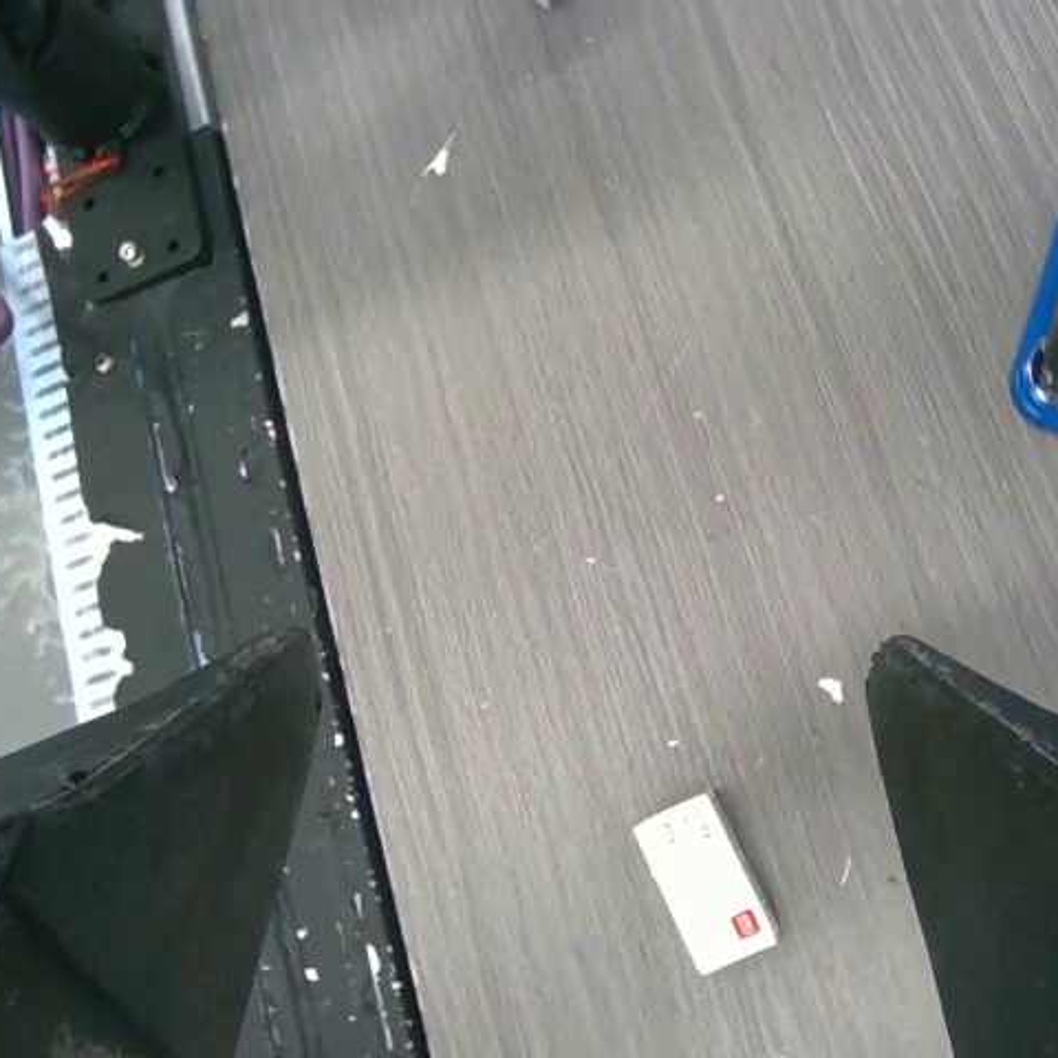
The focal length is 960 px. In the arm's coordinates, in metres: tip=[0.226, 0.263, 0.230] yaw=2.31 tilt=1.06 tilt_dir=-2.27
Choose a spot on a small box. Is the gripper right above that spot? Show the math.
Small box: at (695, 865)
Going straight down, the gripper lands at: (730, 684)
Gap right in the picture: about -0.012 m
Gap up in the picture: about -0.064 m
Picture right, in the arm's axes = (cos(yaw), sin(yaw)) = (cos(2.31), sin(2.31)) = (-0.674, 0.739)
Picture up, in the arm's axes = (-sin(yaw), cos(yaw)) = (-0.739, -0.674)
Move = gap right * picture right + gap up * picture up = -0.012 * (-0.674, 0.739) + (-0.064) * (-0.739, -0.674) = (0.055, 0.034) m
Goal = tip + move = (0.226, 0.263) + (0.055, 0.034) = (0.281, 0.297) m
Distance to move = sqrt(0.055^2 + 0.034^2) = 0.065 m
Lined up (within 0.02 m)? 0.065 >= 0.02, so no
